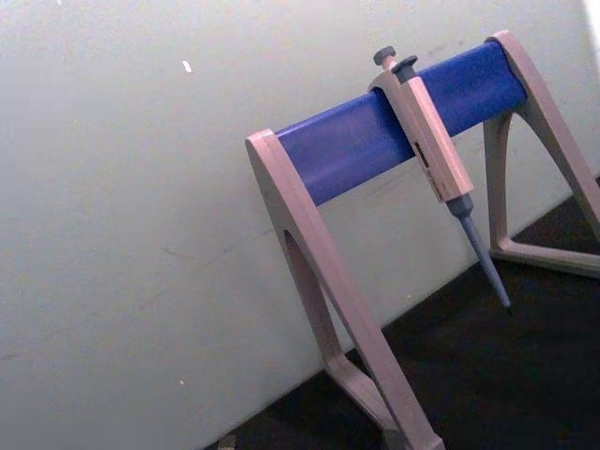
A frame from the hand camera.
the surface at (403, 95) depth estimate = 27.7 cm
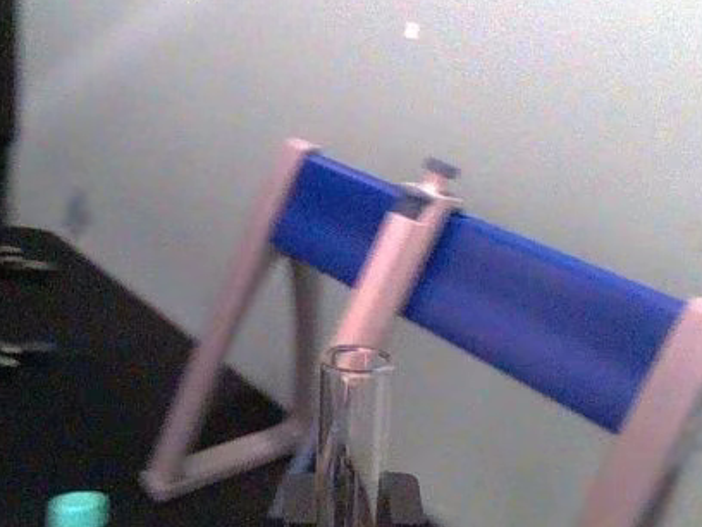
the surface at (671, 93) depth estimate = 41.1 cm
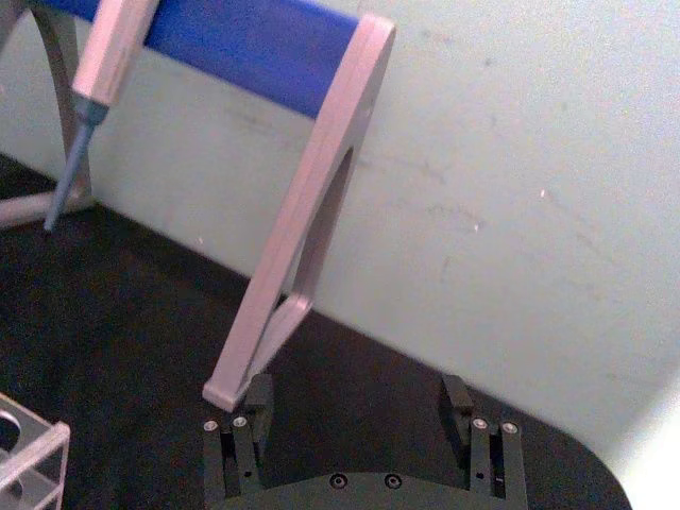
the surface at (91, 319) depth estimate = 33.7 cm
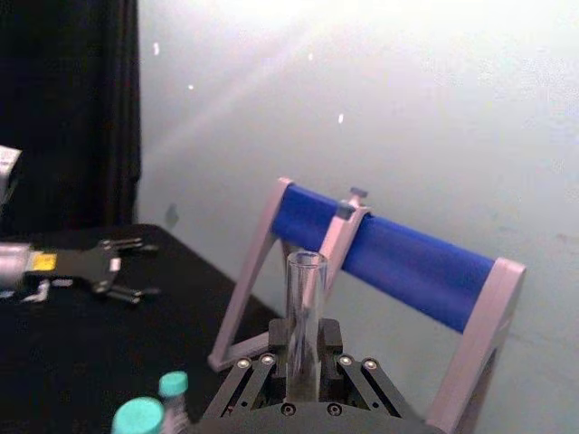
the surface at (377, 70) depth estimate = 47.7 cm
